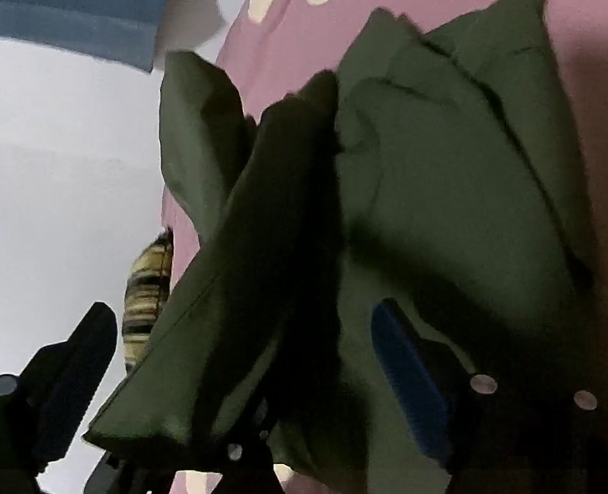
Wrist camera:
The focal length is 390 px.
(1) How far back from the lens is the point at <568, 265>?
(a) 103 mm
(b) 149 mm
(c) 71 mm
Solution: (a)
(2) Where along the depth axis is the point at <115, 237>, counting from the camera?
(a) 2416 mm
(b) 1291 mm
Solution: (b)
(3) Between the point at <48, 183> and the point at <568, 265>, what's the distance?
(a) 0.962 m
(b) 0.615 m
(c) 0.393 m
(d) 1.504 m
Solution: (d)
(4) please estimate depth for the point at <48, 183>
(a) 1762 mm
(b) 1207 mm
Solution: (b)
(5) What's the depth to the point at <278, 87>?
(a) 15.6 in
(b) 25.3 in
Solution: (a)
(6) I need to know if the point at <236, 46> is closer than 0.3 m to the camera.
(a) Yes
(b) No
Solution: (b)
